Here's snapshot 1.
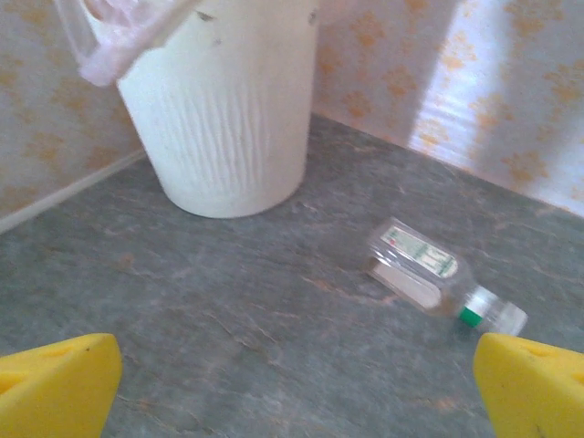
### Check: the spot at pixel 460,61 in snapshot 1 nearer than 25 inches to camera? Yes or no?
Yes

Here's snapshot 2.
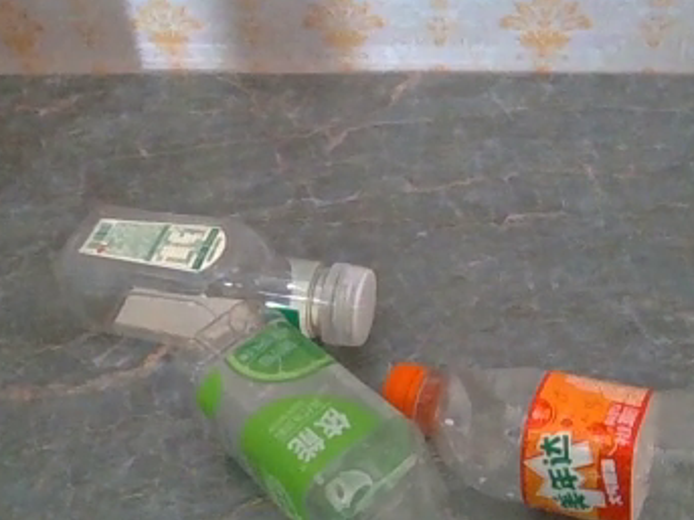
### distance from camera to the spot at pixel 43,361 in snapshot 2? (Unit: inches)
About 16.9 inches

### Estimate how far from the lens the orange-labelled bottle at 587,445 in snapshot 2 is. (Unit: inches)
About 11.8 inches

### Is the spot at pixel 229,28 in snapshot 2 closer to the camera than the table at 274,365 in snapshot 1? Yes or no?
No

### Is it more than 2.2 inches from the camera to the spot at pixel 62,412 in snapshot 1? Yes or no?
Yes

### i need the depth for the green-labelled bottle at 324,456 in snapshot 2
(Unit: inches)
About 12.0 inches

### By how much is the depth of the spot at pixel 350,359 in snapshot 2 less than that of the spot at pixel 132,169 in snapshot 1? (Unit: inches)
6.3 inches

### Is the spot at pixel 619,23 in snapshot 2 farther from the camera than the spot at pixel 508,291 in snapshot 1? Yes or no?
Yes

